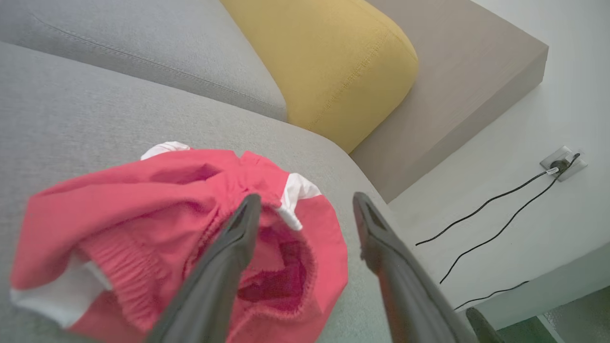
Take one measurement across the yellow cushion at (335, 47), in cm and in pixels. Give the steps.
Real size ≈ 35.1 cm
Endpoints: (275, 81), (388, 18)
Apparent size = √((388 - 275)² + (81 - 18)²) = 129 px
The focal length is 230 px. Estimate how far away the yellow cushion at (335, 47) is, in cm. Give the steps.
Depth = focal length × real size / apparent size = 230 × 35.1 / 129 = 62.6 cm
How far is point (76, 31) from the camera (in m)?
0.329
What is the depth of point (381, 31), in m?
0.586
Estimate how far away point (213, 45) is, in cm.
59.1
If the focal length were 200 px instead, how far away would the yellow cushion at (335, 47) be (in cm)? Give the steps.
Depth = focal length × real size / apparent size = 200 × 35.1 / 129 = 54.4 cm
